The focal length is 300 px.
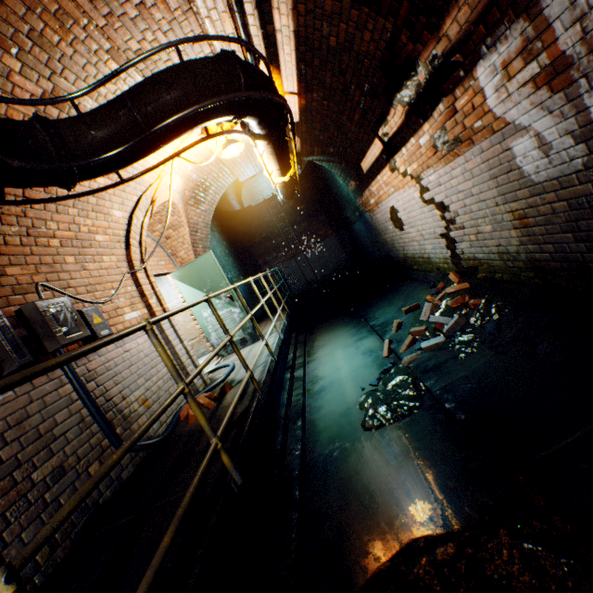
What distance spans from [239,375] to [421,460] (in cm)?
269

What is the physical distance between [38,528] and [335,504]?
2286 millimetres

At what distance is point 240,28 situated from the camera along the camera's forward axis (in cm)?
282

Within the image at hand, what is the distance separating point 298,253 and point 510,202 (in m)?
10.2

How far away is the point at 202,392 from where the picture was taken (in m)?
4.36

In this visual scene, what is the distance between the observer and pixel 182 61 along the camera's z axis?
2.42 m

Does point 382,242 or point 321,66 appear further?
point 382,242

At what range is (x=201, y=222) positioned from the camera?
7602 mm

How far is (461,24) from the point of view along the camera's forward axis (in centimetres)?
231

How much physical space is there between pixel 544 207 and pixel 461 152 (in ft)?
3.47

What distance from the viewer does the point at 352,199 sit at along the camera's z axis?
29.5 feet

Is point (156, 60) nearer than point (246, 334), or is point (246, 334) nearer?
point (156, 60)

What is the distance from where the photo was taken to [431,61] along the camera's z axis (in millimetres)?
2754

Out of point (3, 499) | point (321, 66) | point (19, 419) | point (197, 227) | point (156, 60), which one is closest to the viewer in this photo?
point (3, 499)

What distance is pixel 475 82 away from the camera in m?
2.53

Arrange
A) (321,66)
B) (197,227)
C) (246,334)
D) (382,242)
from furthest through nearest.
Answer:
1. (382,242)
2. (197,227)
3. (246,334)
4. (321,66)

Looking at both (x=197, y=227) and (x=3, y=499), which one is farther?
(x=197, y=227)

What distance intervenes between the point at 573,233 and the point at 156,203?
5.42 meters

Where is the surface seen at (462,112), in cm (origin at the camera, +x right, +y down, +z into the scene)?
(160, -177, 286)

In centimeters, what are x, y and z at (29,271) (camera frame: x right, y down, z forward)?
(-260, -25, 288)

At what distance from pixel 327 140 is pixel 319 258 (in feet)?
22.4

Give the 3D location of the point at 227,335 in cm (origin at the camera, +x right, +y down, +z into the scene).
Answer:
(-76, 44, 328)

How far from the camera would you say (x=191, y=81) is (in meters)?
2.38
